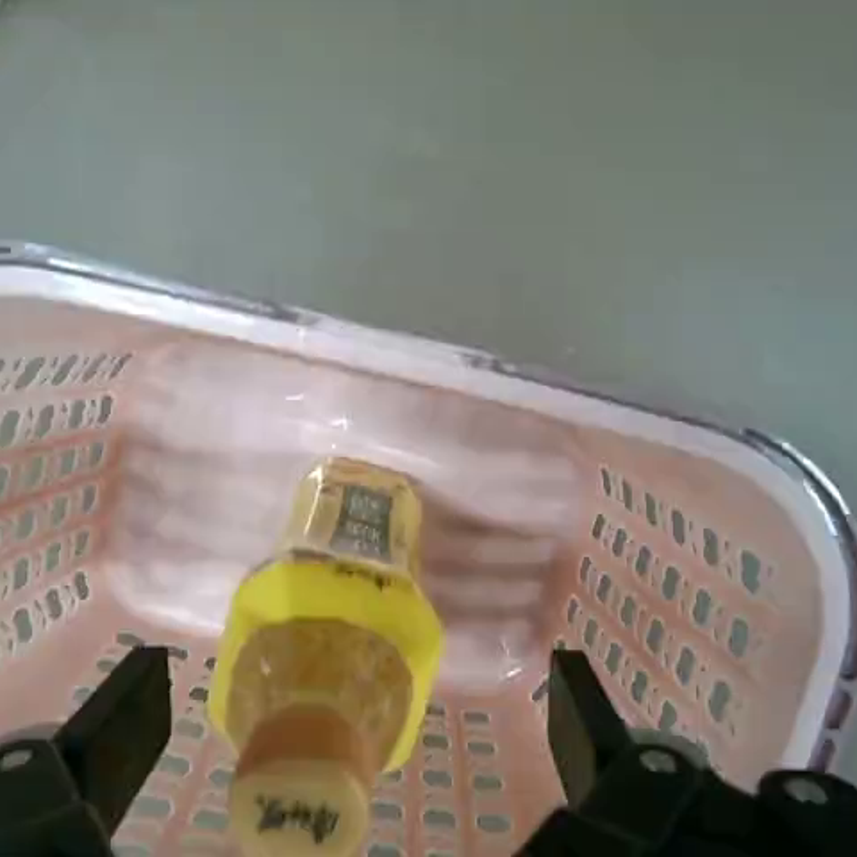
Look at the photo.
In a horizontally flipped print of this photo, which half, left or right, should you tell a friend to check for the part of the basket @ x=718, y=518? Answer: left
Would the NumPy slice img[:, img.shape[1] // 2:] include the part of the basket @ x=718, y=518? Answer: yes
